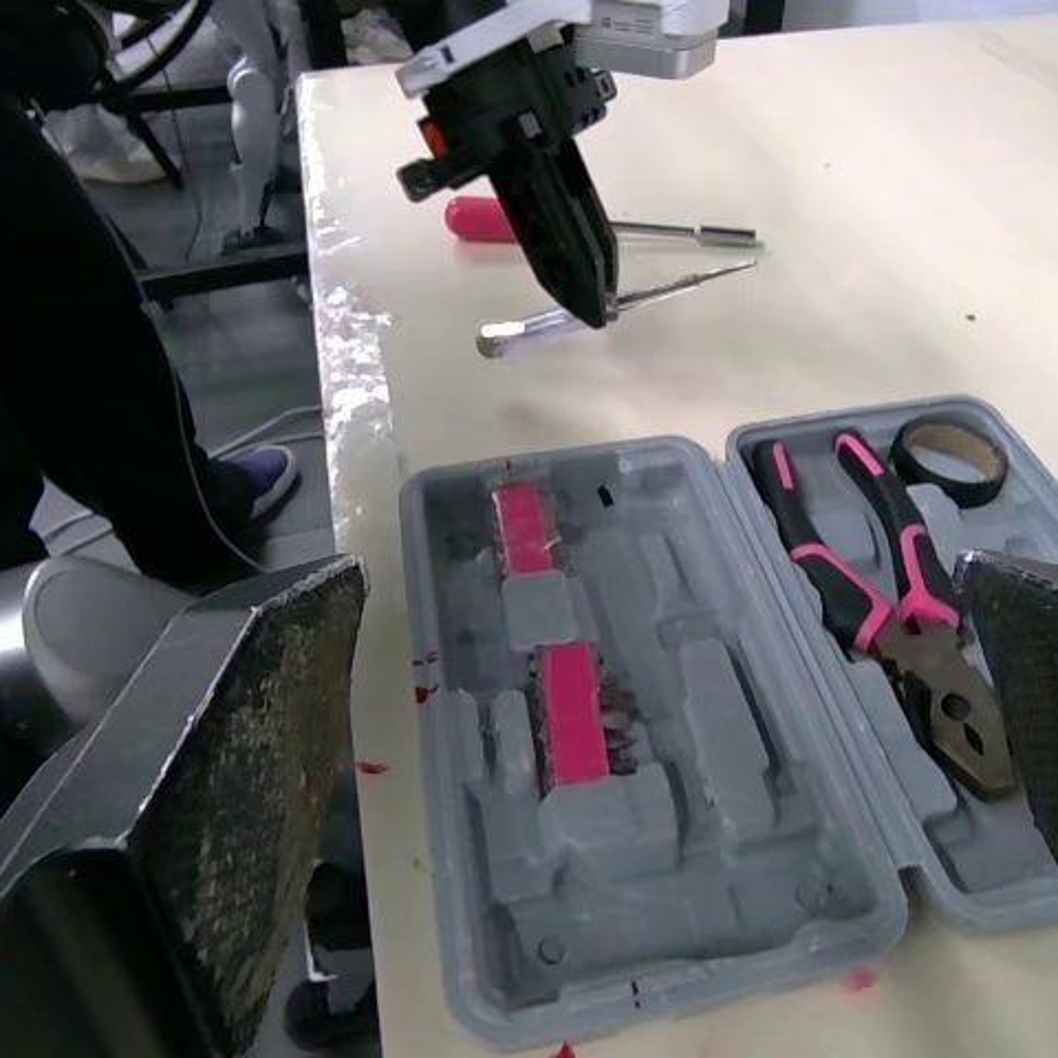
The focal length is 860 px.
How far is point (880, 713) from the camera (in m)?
0.263
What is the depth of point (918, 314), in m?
0.427
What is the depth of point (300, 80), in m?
0.673
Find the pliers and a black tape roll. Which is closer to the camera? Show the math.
Pliers: at (911, 638), depth ~ 27.7 cm
Black tape roll: at (940, 435), depth ~ 33.9 cm
Compare the depths: 27.7 < 33.9
Answer: pliers
